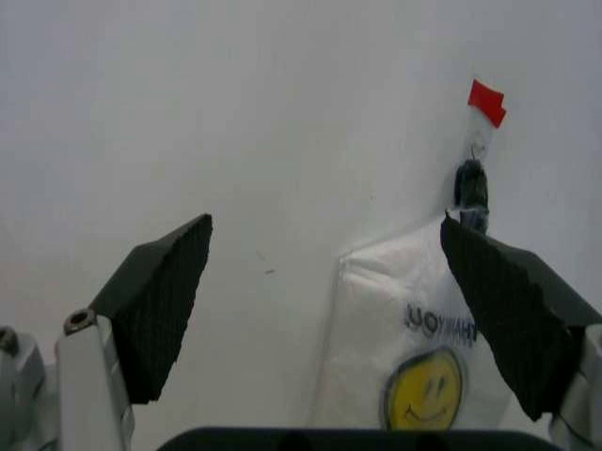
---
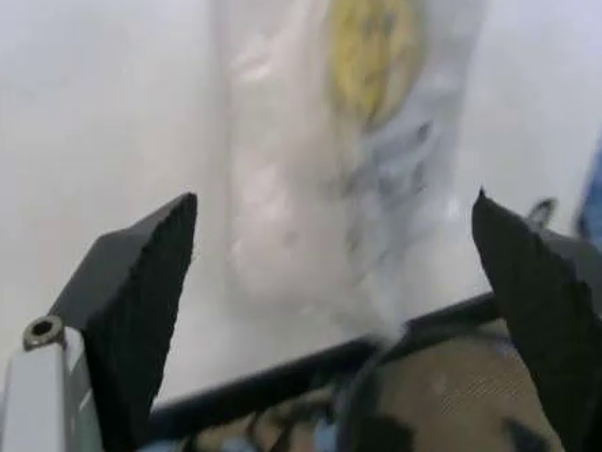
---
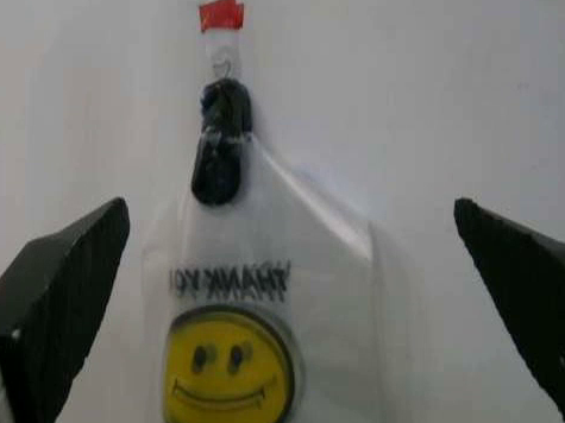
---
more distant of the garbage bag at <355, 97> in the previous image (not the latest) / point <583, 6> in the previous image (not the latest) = point <583, 6> in the previous image (not the latest)
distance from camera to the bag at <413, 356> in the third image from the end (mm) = 370
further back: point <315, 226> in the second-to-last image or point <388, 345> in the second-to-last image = point <388, 345> in the second-to-last image
